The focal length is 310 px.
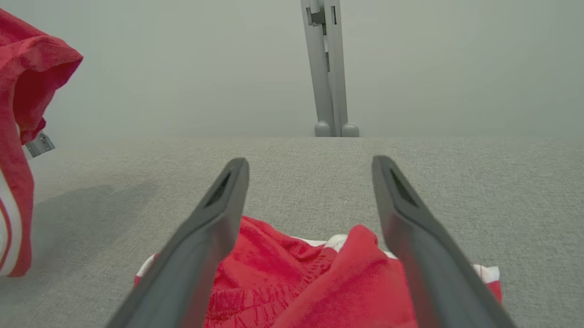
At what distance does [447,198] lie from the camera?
285mm

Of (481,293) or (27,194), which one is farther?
(27,194)

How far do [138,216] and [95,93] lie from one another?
2.482 ft

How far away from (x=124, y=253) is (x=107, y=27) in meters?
0.718

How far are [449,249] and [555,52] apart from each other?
0.650 meters

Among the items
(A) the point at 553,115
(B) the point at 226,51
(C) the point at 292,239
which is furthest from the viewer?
(B) the point at 226,51

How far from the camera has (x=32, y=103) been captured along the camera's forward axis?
0.948 ft

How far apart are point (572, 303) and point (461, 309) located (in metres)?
0.201

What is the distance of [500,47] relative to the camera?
533 mm

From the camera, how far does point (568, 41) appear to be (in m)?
0.495

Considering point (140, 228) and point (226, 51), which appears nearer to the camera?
point (140, 228)

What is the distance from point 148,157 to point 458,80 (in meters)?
0.573

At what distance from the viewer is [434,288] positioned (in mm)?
67

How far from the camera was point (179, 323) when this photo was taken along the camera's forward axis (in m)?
0.063

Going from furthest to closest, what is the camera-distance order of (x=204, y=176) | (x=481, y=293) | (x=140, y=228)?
(x=204, y=176)
(x=140, y=228)
(x=481, y=293)

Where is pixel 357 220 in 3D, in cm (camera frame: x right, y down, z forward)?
(5.9, 5.0, 27.8)

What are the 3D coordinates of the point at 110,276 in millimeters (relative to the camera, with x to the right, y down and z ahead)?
(-157, 97, 275)

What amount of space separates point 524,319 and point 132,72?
923mm

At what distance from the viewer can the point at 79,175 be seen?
448 mm

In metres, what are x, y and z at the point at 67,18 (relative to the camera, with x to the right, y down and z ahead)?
(-0.595, -0.386, 0.789)

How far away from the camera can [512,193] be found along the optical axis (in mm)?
278

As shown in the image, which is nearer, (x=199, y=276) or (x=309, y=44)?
(x=199, y=276)

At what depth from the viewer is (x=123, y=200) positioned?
1.208 ft
